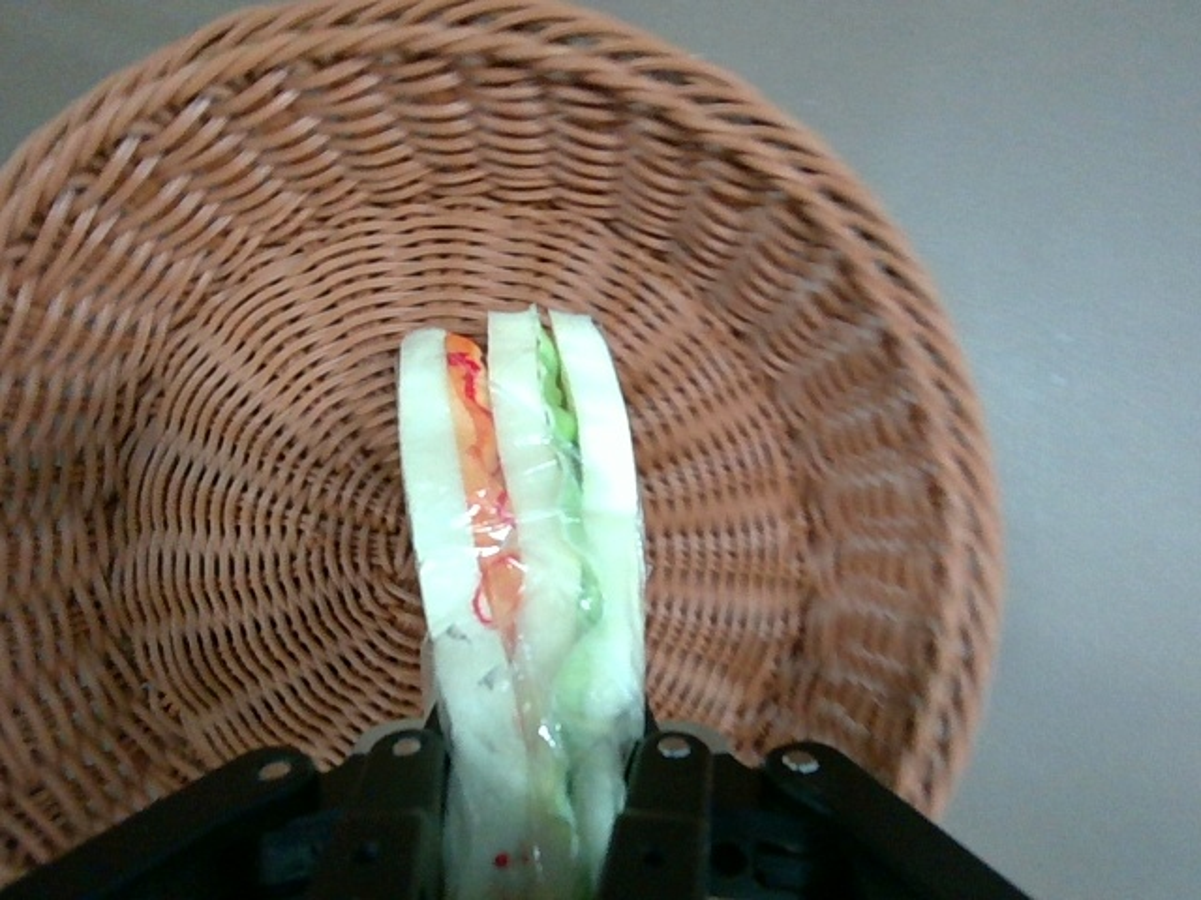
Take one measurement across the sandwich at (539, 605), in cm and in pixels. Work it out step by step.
Actual span ≈ 4.1 cm
Edges: (424, 617), (643, 595)
Span in pixels = √((643 - 424)² + (617 - 595)²) = 220 px
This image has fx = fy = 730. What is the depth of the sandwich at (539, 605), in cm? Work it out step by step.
Depth = focal length × actual span / span in pixels = 730 × 4.1 / 220 = 13.6 cm
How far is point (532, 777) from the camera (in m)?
0.12
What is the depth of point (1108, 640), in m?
0.25
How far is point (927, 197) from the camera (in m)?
0.24
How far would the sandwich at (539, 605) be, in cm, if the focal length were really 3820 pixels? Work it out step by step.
Depth = focal length × actual span / span in pixels = 3820 × 4.1 / 220 = 71.2 cm
